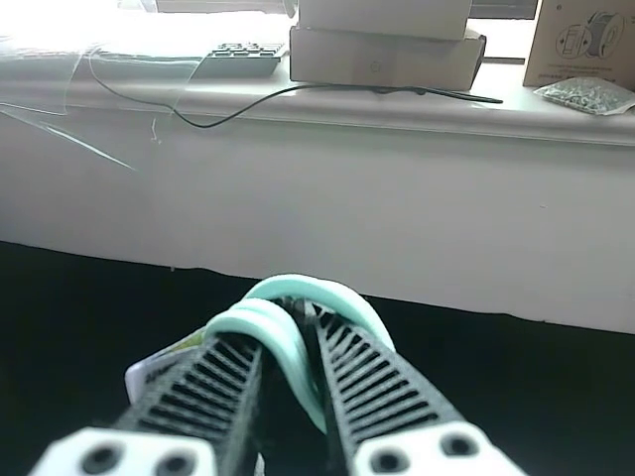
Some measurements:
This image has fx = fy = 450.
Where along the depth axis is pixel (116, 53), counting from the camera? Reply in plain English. 19.0 in from the camera.
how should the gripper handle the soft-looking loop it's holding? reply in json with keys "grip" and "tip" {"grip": "gentle but steady", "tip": "keep it between both fingers and move slowly so it doesn't slip out"}
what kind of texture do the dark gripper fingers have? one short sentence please they have a row of raised ridges with gaps between them.
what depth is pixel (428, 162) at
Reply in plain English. 18.2 in, roughly.
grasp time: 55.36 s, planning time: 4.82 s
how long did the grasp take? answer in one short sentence the grasp took 55.36 s.
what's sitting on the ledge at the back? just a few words boxes, a dark cable, a clear bag, a grey device with buttons
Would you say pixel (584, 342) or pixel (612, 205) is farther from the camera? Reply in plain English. Pixel (584, 342) is the more distant one.
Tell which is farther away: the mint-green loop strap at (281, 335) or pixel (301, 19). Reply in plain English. Farther: pixel (301, 19)
